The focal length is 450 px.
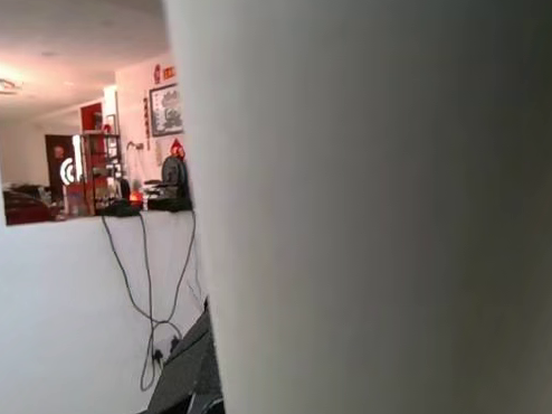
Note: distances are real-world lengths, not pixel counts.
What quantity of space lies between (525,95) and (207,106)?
3.3 cm

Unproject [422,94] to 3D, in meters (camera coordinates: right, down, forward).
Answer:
(0.014, -0.011, 0.042)

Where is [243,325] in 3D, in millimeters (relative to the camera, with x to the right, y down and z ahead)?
(-4, 15, 57)

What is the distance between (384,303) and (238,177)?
0.021 meters

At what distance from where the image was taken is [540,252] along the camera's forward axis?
1.78 inches

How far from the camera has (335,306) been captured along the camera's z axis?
50 mm

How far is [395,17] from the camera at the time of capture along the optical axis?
0.136 ft

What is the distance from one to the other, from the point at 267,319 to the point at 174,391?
2.6 centimetres

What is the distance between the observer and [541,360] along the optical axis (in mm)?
50

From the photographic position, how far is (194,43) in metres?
0.051

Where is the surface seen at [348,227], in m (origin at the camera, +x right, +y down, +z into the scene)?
(0.008, 0.002, 0.047)

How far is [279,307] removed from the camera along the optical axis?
53 millimetres

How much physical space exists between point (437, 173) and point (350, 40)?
0.015 meters

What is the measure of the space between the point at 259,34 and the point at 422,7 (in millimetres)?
16

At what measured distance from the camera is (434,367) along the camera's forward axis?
0.050m

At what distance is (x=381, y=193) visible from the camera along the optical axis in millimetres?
45

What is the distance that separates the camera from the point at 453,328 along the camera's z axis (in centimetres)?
4.8
